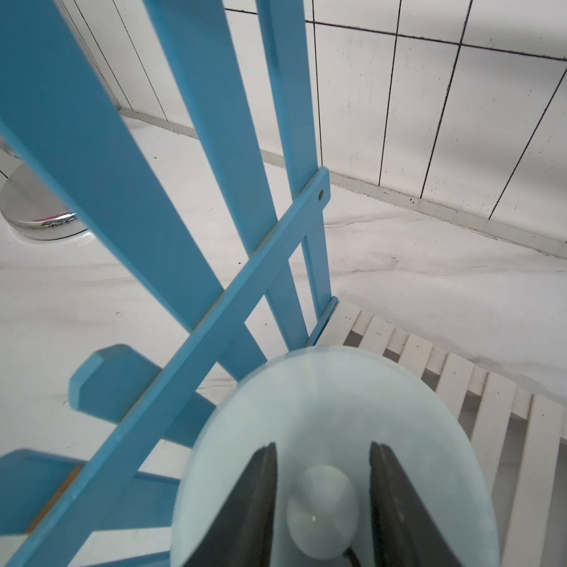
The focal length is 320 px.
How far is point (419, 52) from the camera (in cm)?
27.9
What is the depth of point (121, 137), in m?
0.077
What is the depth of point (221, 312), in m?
0.127
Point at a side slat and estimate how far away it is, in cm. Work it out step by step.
Location: (531, 497)
Opposite edges: (518, 480), (552, 486)
Apparent span = √((552 - 518)² + (486 - 480)²) = 35 px
Physical span ≈ 2.1 cm
Distance from the camera = focal length × physical span / apparent span = 320 × 2.1 / 35 = 19.2 cm
